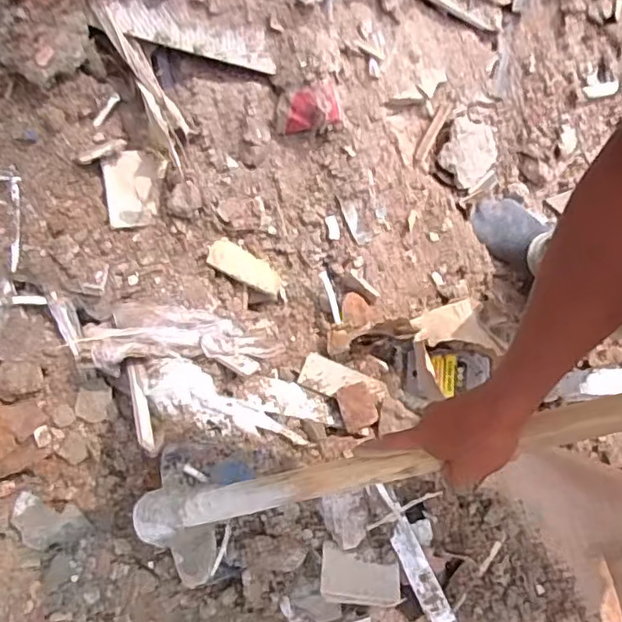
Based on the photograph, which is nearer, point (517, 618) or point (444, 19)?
point (517, 618)

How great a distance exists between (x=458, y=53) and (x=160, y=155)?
49.9cm

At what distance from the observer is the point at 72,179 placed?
84.5 centimetres

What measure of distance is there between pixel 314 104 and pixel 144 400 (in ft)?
1.515

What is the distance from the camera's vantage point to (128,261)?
871mm

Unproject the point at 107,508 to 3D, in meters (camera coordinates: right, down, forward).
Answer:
(-0.285, 0.277, 0.838)

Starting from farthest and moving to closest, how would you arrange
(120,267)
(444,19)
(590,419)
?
(444,19)
(120,267)
(590,419)

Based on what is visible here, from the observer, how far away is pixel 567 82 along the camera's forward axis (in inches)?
40.20

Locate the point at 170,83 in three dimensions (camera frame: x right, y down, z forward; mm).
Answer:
(-195, -314, 853)

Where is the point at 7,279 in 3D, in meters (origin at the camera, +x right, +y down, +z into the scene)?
(-0.422, -0.043, 0.842)

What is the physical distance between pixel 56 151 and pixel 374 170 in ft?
1.488

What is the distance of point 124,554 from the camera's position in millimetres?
789

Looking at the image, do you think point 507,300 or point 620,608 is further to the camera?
point 507,300

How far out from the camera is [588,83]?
1030 mm

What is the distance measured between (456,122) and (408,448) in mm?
607

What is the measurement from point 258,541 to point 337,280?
15.95 inches

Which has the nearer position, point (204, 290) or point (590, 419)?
point (590, 419)

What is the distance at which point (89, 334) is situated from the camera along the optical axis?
0.854 metres

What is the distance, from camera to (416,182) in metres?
0.977

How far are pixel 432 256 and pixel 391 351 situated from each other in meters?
0.192

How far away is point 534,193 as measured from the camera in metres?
1.044

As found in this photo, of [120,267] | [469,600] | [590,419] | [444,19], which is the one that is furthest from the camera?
[444,19]

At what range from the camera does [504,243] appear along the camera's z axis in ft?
3.305
